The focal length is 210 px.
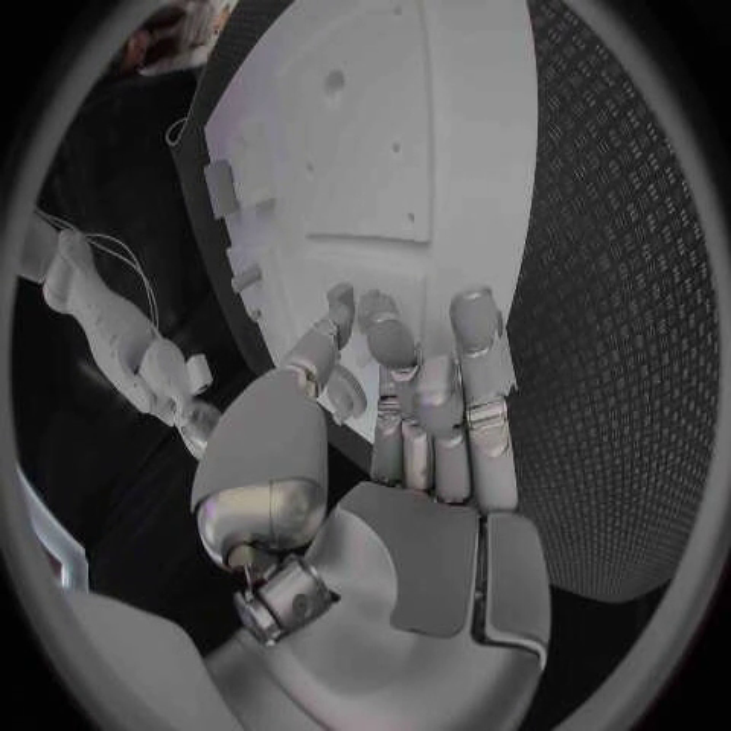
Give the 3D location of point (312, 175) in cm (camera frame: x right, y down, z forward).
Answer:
(-4.1, -10.9, 12.2)

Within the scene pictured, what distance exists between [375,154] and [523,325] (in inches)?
4.48

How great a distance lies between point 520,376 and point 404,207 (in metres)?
0.110

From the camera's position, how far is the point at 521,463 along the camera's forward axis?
0.143 meters

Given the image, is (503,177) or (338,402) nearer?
(503,177)

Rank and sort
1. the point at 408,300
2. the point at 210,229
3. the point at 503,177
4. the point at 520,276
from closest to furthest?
1. the point at 503,177
2. the point at 520,276
3. the point at 408,300
4. the point at 210,229

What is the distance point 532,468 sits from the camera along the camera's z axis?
0.137 metres

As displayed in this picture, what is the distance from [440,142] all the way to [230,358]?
4.759 ft

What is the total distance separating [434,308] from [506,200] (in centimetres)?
6.8

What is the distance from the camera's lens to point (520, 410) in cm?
12.4

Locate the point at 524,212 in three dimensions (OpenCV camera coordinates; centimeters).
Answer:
(7.2, -5.7, 7.0)

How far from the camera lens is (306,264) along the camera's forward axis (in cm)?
17.4

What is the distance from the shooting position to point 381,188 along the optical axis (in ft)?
0.330

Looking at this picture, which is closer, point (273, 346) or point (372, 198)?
point (372, 198)

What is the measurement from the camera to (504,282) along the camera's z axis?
92 millimetres

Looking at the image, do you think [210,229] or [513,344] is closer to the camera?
[513,344]

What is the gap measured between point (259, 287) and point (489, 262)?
26.0cm

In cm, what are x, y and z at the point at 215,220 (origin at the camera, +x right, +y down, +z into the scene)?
(-28.4, -21.6, 28.2)

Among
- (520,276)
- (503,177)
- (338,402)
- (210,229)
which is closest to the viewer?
(503,177)

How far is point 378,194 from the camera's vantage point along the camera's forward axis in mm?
103

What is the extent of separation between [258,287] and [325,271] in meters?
0.143

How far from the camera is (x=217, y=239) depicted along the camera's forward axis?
319mm

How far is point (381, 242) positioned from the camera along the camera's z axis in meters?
0.127
